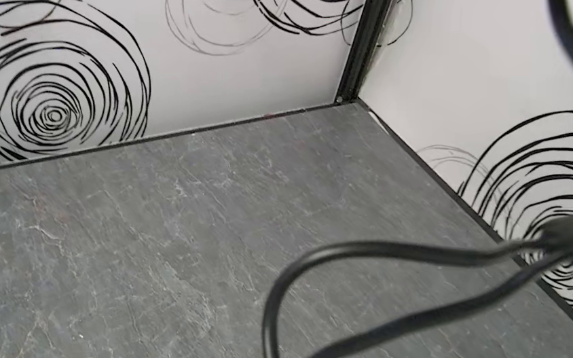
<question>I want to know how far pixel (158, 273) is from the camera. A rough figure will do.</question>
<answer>51 cm or so.</answer>
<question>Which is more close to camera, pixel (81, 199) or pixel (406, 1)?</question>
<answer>Pixel (81, 199) is closer.</answer>
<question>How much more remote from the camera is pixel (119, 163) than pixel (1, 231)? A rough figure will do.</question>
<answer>13 cm farther.</answer>
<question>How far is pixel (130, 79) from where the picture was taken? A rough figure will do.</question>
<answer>Estimated at 67 cm.</answer>
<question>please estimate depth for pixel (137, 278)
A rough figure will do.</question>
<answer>50 cm, roughly.</answer>
